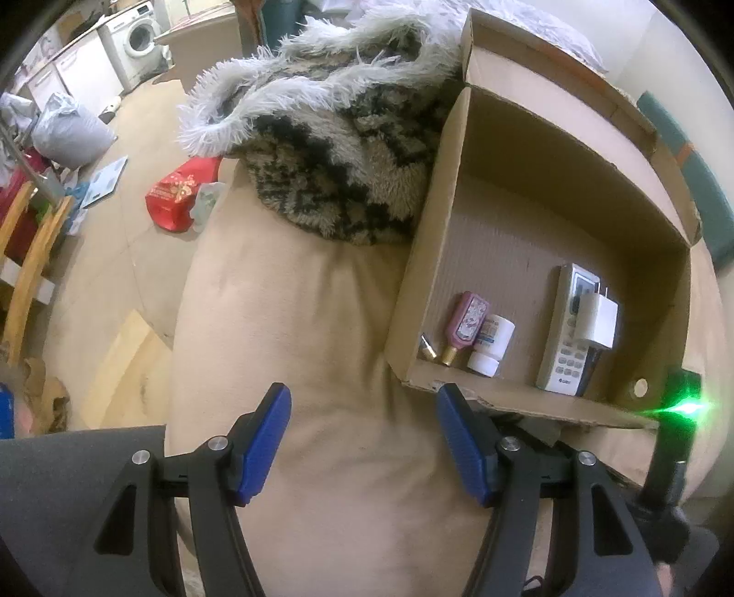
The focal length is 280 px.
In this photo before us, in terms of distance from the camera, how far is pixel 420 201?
0.677ft

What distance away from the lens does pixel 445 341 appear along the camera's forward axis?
0.725 feet

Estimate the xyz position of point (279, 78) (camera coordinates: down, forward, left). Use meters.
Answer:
(-0.225, 0.195, 0.082)

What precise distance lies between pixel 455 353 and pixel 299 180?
196mm

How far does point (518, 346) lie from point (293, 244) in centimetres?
21.8

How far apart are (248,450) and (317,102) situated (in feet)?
0.778

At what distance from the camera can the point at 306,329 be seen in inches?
8.46

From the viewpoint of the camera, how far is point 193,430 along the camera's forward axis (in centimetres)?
18.2

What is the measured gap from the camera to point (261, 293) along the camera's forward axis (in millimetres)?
222

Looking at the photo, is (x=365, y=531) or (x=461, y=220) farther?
(x=461, y=220)

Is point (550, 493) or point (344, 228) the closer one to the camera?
point (550, 493)

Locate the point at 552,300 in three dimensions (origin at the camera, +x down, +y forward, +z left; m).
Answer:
(-0.011, 0.227, -0.178)

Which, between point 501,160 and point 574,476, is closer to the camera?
point 574,476

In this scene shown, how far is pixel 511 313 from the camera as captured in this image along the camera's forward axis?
226mm

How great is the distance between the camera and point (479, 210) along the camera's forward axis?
0.227 m

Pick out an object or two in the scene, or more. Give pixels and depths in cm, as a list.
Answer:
- grey-and-black mottled fleece (330,152): 18.6 cm
- brown cardboard box (542,230): 22.7 cm
- white remote (567,331): 20.7 cm

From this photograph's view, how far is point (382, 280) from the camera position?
232 millimetres

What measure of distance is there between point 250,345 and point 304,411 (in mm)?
66
